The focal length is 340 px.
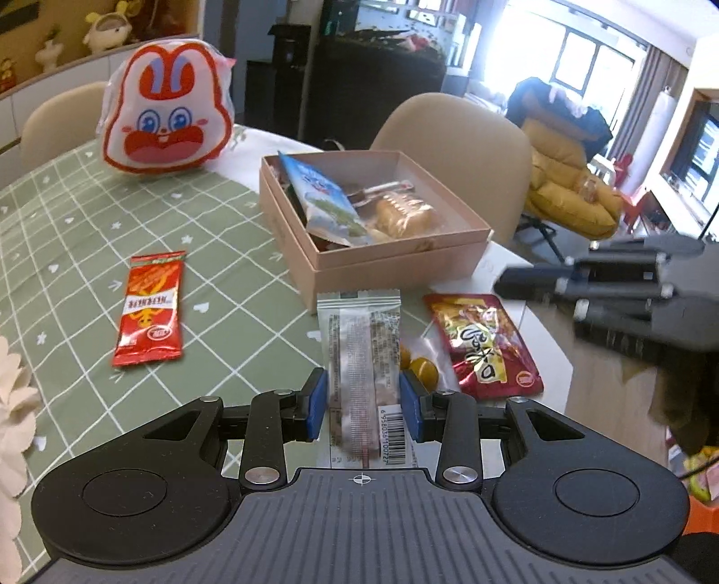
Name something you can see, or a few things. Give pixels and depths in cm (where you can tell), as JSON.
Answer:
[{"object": "green checked tablecloth", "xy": [68, 233]}, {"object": "long clear-and-white wrapped snack bar", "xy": [362, 355]}, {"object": "open pink cardboard box", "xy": [383, 264], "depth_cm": 29.5}]

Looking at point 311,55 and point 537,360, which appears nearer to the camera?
point 537,360

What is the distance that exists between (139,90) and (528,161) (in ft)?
2.459

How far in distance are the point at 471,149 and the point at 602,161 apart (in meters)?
3.314

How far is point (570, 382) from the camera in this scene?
297 millimetres

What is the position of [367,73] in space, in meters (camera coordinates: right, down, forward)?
(0.047, -1.455, 1.838)

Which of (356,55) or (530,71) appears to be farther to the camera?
(530,71)

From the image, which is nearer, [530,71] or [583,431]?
[583,431]

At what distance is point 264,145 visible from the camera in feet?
1.748

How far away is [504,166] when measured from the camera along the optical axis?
66.4 cm

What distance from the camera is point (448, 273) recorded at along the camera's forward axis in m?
0.354

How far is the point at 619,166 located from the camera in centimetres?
310.9

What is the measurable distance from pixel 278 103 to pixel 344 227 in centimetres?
226.4

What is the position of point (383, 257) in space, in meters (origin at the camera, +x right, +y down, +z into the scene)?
(0.020, -0.035, 0.290)

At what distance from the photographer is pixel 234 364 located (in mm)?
251

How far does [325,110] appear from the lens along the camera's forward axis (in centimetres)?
219.9

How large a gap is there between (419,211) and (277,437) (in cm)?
35.4

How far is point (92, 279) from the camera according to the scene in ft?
0.902
